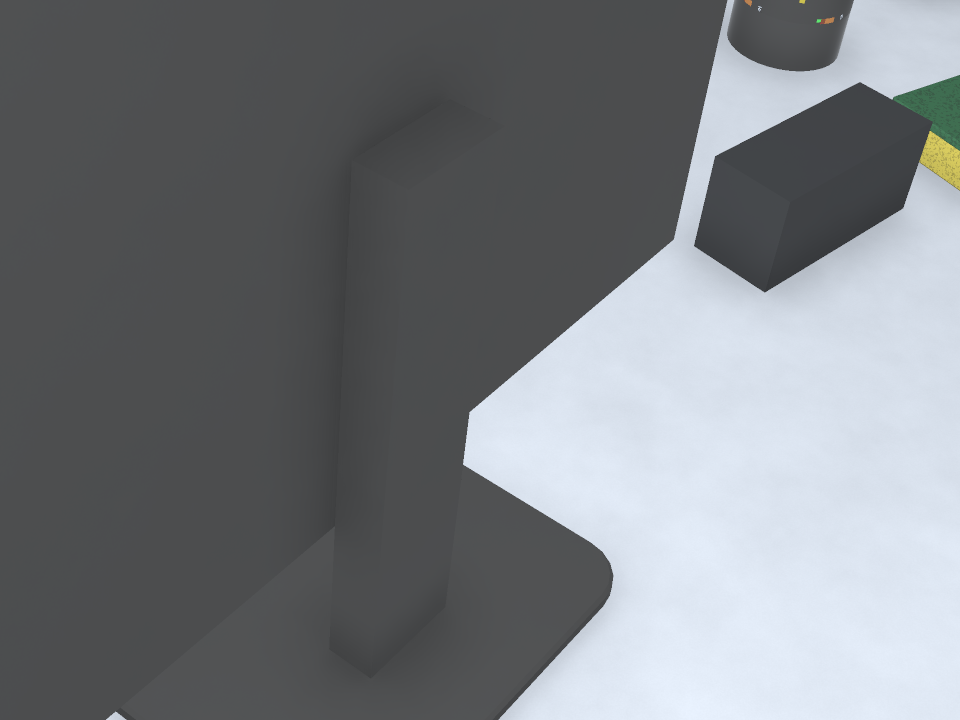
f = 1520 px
**Question:** Answer this for the image: the spot at (x=377, y=30) closer to the camera than the block at (x=810, y=184)?
**Answer:** yes

**Question:** Find the real distance, not the image one, between the spot at (x=844, y=221) and the block at (x=810, y=184). I need it in metres. Digits only.
**Answer:** 0.068

**Question:** How far does the camera sit from the spot at (x=324, y=710)? I need it in metres. Digits only.
**Answer:** 0.671

